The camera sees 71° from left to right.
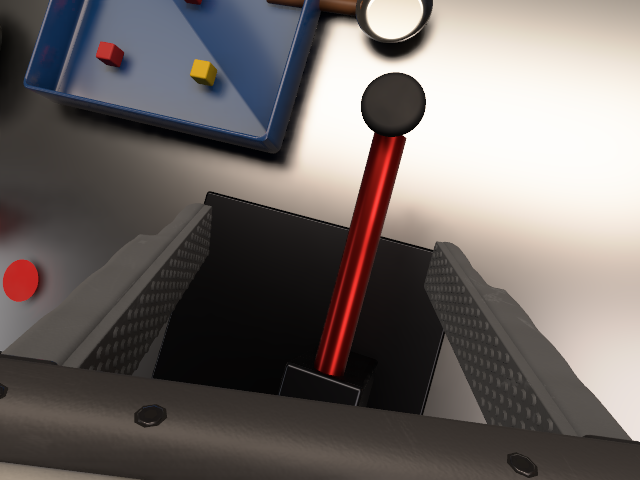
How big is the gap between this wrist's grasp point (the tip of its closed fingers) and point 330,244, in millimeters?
182

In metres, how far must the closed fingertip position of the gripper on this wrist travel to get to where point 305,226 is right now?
0.19

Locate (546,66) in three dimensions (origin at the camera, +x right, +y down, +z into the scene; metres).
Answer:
(0.193, -0.148, 0.383)

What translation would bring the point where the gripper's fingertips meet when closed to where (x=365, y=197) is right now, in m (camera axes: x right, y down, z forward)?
(0.026, -0.029, 0.059)

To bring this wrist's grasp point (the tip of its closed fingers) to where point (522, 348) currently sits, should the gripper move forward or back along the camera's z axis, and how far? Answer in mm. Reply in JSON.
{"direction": "back", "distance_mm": 83}

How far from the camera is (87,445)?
6.2 centimetres

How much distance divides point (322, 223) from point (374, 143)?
5.38 inches

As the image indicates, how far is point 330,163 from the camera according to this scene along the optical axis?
41.4 centimetres

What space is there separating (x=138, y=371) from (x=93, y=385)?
39.9 cm

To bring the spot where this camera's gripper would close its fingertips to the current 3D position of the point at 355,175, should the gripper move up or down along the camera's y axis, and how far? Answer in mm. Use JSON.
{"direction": "up", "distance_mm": 62}

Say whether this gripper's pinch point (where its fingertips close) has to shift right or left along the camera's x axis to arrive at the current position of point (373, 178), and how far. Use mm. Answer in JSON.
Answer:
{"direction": "right", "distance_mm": 31}

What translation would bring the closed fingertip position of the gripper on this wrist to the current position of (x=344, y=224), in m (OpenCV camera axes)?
(0.021, -0.017, 0.196)

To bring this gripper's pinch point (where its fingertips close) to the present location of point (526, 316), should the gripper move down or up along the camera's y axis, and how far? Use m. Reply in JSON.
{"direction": "down", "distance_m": 0.022}

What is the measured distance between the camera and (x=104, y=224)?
0.46 meters

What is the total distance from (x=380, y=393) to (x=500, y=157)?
22.3 centimetres

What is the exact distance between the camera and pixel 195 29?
1.492 ft

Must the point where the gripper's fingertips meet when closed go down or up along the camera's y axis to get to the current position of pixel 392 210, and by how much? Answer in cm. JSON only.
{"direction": "up", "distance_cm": 3.0}

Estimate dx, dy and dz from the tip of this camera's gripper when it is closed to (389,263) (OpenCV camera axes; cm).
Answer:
(5.8, 1.6, 16.9)

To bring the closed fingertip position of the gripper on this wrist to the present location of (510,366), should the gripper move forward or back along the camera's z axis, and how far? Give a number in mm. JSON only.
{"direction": "back", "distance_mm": 86}

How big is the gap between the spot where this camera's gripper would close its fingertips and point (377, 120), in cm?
8.5
